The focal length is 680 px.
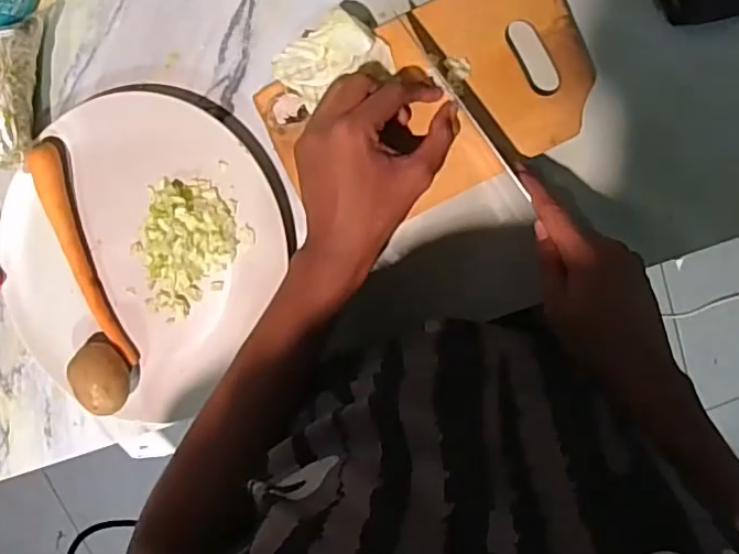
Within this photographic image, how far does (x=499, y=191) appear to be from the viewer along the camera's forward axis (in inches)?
19.39

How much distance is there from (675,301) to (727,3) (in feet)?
3.58

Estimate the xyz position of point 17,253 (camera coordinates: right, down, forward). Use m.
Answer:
(-0.298, -0.022, 0.515)

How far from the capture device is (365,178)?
0.43m

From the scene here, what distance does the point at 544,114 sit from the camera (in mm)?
465

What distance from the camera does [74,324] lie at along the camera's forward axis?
0.53 m

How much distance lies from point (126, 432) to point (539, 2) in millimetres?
480

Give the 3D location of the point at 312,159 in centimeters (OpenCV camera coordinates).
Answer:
(-3.9, -7.7, 44.3)

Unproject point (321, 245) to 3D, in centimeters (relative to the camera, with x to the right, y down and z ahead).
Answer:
(-3.3, -2.1, 45.4)

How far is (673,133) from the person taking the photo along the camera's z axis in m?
0.46

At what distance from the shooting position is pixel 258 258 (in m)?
0.50

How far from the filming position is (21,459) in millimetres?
575

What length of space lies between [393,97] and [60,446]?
0.43 m

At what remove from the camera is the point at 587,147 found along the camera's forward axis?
1.573 feet

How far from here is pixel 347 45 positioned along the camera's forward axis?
453 mm
